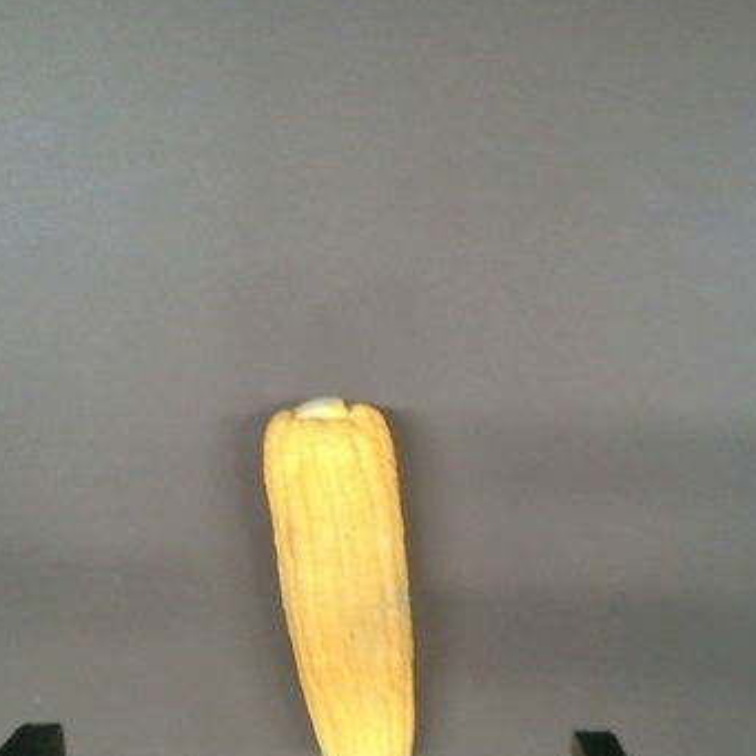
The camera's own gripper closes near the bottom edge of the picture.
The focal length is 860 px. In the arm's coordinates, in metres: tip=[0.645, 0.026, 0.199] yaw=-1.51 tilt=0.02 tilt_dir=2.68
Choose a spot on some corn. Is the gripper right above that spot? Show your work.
Corn: pixel (340, 588)
Spot straight below the gripper: (353, 544)
Error right in the picture ≈ -0.005 m
Error up in the picture ≈ -0.018 m
Picture right, in the arm's axes = (cos(yaw), sin(yaw)) = (cos(-1.51), sin(-1.51)) = (0.061, -0.998)
Picture up, in the arm's axes = (-sin(yaw), cos(yaw)) = (0.998, 0.061)
Move = error right * picture right + error up * picture up = -0.005 * (0.061, -0.998) + (-0.018) * (0.998, 0.061) = (-0.018, 0.004) m
Goal = tip + move = (0.645, 0.026) + (-0.018, 0.004) = (0.627, 0.030) m
Length of the move = sqrt((-0.018)^2 + 0.004^2) = 0.018 m
Lined up (within 0.02 m)? 0.018 < 0.02, so yes
